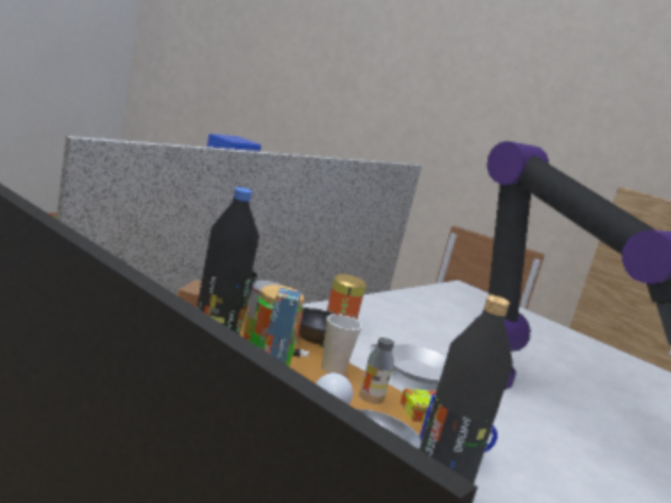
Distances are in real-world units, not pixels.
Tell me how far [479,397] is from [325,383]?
315 millimetres

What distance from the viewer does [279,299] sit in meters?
1.083

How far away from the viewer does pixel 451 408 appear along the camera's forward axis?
918mm

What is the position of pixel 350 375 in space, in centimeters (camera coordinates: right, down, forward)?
(2.9, 23.9, 132.9)

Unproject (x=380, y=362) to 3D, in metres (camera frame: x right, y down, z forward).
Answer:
(0.079, 0.197, 1.213)

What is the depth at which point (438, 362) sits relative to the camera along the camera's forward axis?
4.777 feet

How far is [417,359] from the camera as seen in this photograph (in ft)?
4.805

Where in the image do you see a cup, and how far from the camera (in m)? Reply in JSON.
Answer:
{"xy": [339, 343], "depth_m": 1.290}

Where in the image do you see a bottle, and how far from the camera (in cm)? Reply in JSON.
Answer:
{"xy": [470, 392], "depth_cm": 90.2}

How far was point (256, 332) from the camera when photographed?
4.009ft

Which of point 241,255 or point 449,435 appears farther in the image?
point 241,255

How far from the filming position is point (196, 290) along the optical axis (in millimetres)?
1486

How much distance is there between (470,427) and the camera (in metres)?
0.914

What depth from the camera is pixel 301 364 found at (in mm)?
1325

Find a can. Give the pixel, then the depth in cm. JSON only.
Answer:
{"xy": [346, 295], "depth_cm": 152.1}

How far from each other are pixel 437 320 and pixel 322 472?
134.3 centimetres

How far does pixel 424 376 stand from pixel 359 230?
820 millimetres

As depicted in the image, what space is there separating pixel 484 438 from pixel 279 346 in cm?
35.3
